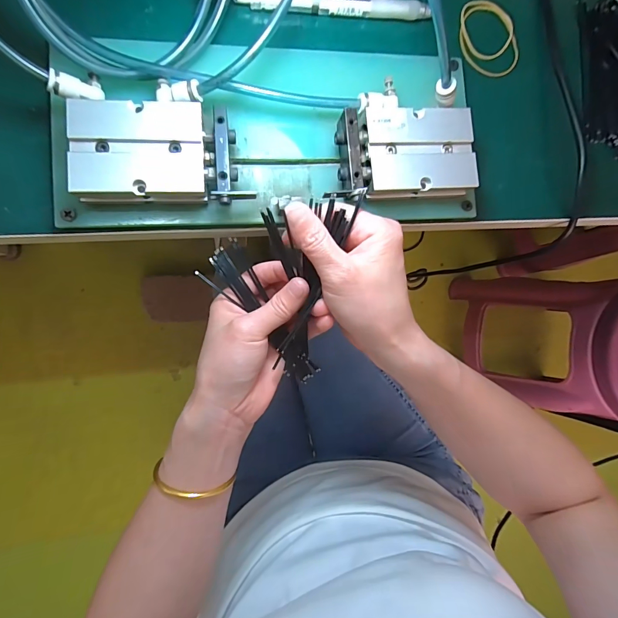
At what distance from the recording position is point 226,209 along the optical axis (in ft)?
0.741

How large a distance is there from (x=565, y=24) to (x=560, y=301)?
700mm

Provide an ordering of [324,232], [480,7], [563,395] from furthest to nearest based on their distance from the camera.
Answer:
[563,395]
[480,7]
[324,232]

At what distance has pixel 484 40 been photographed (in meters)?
0.270

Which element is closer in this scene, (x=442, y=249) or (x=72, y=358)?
(x=72, y=358)

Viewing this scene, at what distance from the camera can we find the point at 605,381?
0.641 m

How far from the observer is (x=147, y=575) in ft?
0.760

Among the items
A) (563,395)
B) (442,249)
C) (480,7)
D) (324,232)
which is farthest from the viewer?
(442,249)

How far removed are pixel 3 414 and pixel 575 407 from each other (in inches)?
51.00

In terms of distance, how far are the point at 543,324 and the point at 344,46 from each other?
45.34 inches

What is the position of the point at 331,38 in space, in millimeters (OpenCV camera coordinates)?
(17, -197, 249)

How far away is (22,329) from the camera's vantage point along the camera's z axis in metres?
0.901

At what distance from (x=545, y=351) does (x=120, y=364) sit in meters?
1.266

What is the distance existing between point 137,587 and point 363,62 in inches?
15.21

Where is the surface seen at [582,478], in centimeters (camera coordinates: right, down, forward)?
(19.4, 11.9, 25.4)

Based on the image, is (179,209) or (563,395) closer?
(179,209)

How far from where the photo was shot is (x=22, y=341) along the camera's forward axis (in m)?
0.899

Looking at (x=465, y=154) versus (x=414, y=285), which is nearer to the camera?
(x=465, y=154)

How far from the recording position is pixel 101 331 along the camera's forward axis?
91.3cm

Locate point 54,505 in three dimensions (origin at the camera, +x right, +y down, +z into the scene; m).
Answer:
(-0.630, 0.485, 0.873)

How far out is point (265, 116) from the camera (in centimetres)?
22.9

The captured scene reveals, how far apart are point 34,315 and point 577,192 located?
111.6cm

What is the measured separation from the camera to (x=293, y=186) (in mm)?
233
